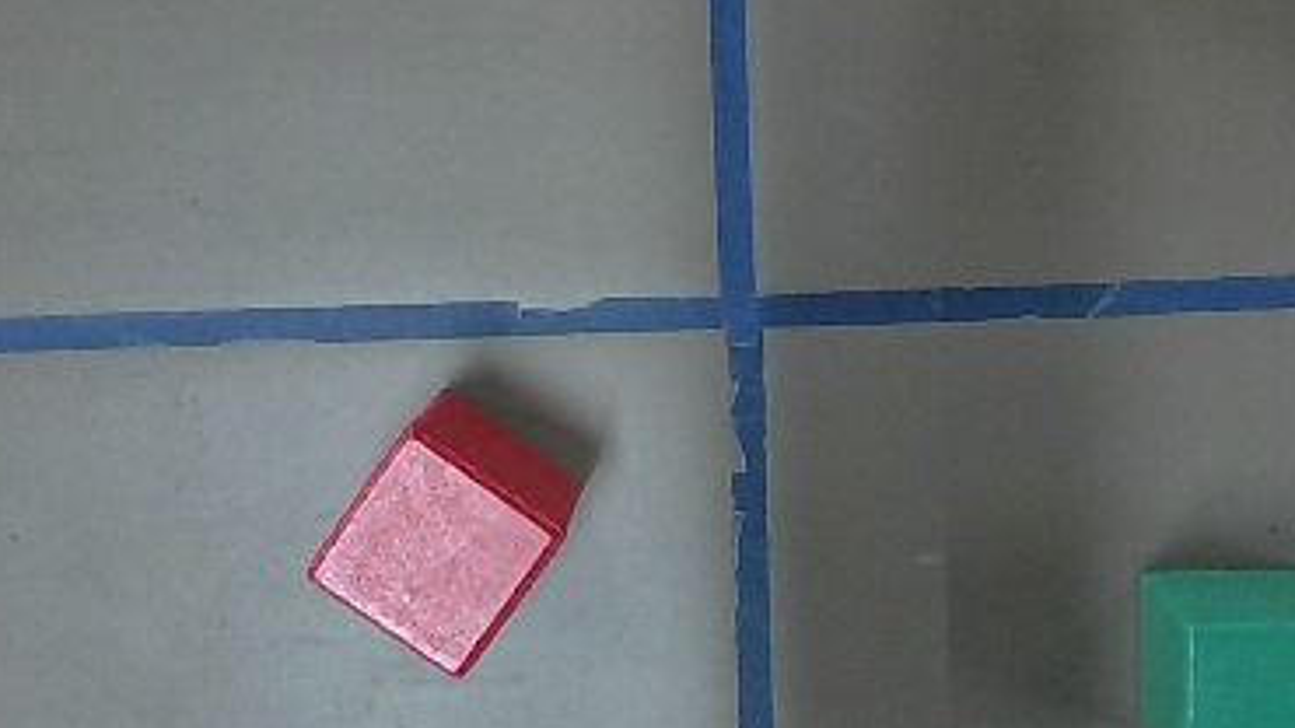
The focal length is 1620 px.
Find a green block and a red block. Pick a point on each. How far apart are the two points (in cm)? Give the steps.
Green block: at (1258, 656), depth ≈ 42.1 cm
Red block: at (463, 509), depth ≈ 41.0 cm
Offset in the image plane ≈ 20.8 cm
Depth offset = 42.1 - 41.0 = 1.1 cm
Total distance = sqrt(offset in the image plane^2 + depth offset^2) = sqrt(20.8^2 + 1.1^2) = 20.8 cm
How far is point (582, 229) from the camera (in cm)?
45.4
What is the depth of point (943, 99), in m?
0.453
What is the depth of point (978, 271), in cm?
45.9
